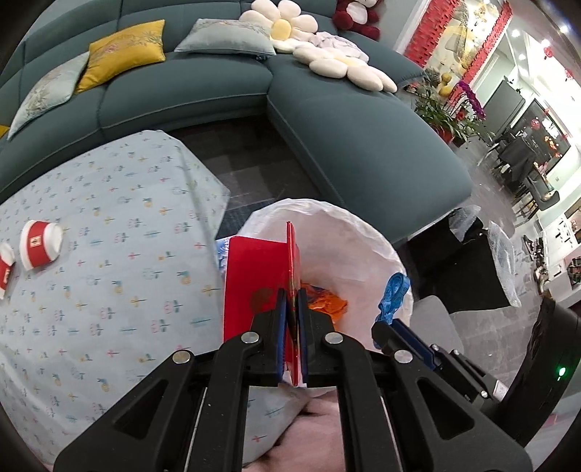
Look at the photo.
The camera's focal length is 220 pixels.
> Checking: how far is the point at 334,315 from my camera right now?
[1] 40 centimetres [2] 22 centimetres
[1] 40 centimetres
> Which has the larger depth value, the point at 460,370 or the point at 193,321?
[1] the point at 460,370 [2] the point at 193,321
[2] the point at 193,321
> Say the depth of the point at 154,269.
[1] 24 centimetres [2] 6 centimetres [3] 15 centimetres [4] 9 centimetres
[1] 24 centimetres
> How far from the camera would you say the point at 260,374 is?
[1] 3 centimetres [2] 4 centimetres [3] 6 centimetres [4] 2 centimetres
[3] 6 centimetres
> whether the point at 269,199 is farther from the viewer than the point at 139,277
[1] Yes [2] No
[1] Yes
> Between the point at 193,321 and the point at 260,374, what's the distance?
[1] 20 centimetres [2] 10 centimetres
[1] 20 centimetres
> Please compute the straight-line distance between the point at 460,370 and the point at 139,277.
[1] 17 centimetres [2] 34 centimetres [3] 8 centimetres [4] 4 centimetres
[2] 34 centimetres
